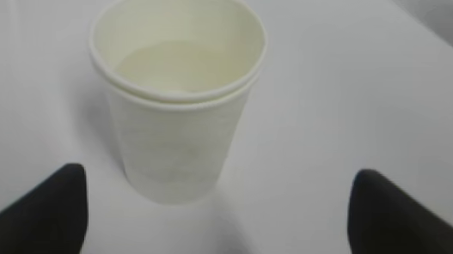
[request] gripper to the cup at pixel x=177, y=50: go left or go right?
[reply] Left
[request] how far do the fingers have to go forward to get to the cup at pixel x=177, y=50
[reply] 89 mm
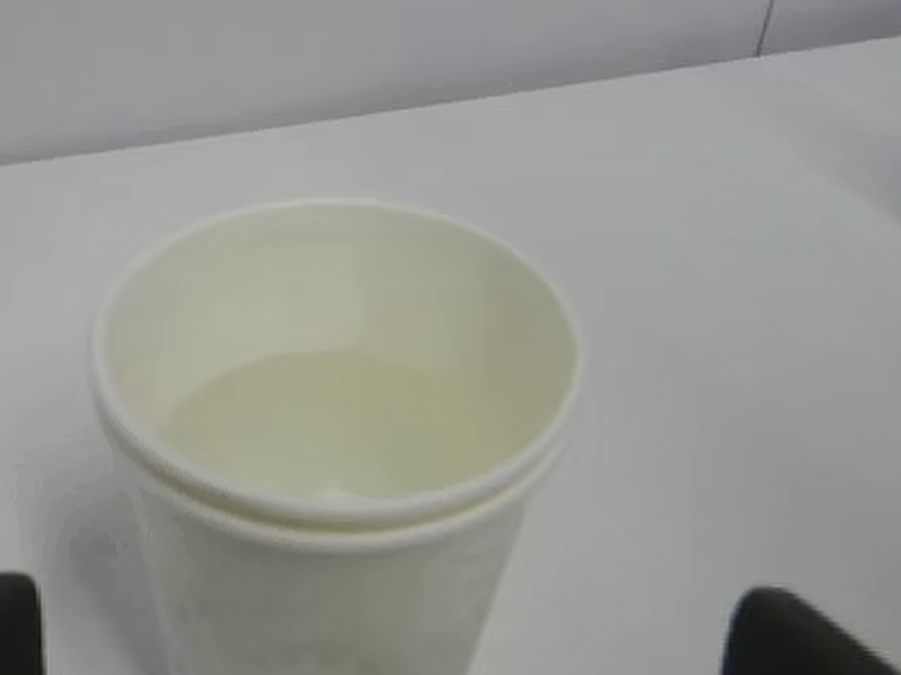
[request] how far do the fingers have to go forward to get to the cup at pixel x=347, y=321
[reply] 68 mm
